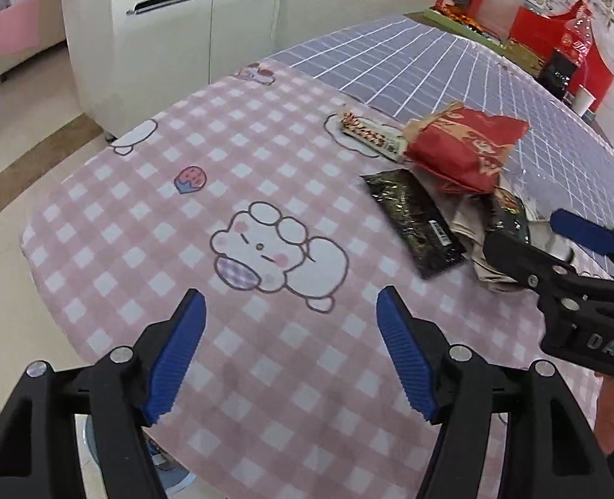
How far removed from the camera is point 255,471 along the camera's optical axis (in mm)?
115

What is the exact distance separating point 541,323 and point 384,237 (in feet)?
0.491

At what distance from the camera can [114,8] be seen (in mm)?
547

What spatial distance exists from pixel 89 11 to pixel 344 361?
114.0 cm

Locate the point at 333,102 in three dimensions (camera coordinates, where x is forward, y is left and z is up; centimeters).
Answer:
(28.1, -2.7, 14.2)

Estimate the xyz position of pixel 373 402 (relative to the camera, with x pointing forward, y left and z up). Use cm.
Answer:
(14.4, -3.4, -7.8)

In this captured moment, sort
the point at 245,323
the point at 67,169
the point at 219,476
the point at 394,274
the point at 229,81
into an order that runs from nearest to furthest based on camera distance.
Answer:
the point at 219,476 → the point at 245,323 → the point at 394,274 → the point at 229,81 → the point at 67,169

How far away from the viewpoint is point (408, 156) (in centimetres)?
22.6

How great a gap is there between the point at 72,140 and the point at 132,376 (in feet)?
4.958

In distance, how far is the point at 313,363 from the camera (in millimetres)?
150

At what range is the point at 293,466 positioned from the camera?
120mm

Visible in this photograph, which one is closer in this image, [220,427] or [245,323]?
[220,427]

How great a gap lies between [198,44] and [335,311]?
1166 mm

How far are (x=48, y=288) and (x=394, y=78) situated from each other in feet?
1.379

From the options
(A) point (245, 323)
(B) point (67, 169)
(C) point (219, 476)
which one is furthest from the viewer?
(B) point (67, 169)

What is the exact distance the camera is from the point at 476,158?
194mm

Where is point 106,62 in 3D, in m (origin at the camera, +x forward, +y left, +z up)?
(0.723, 0.647, 0.585)

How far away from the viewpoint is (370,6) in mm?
977

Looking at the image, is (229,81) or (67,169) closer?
(229,81)

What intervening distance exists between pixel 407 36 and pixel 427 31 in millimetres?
140

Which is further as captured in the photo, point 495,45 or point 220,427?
point 495,45

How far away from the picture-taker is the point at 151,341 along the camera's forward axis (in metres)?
0.081

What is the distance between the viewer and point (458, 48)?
553 mm
